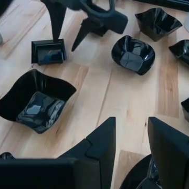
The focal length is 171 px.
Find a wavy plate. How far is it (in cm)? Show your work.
Location: (36, 101)
Endpoints: (13, 85), (59, 115)
Size in pixels = √((59 - 13)² + (115 - 85)²) = 55 px
Actual size ≈ 8.2 cm
Distance = focal length × actual size / size in pixels = 171 × 8.2 / 55 = 25.5 cm
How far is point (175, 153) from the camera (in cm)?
6.8
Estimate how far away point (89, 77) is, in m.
0.320
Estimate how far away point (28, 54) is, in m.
0.336
